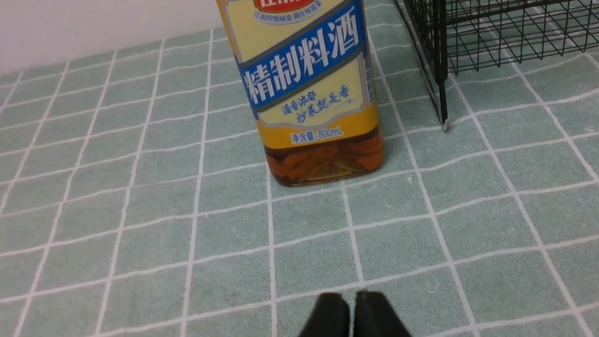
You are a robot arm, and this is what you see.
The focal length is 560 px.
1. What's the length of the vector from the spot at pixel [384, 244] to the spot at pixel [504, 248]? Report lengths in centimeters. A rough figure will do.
6 cm.
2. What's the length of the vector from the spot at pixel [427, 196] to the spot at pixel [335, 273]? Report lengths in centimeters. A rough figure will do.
8 cm.
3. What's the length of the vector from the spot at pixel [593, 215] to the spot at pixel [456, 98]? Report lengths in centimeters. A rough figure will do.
14 cm.
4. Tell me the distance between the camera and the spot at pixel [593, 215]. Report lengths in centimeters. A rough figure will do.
29 cm.
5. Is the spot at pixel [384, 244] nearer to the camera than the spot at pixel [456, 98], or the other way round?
The spot at pixel [384, 244].
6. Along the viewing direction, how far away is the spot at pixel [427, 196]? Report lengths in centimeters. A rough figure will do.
33 cm.
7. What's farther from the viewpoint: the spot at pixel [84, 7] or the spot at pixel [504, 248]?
The spot at pixel [84, 7].
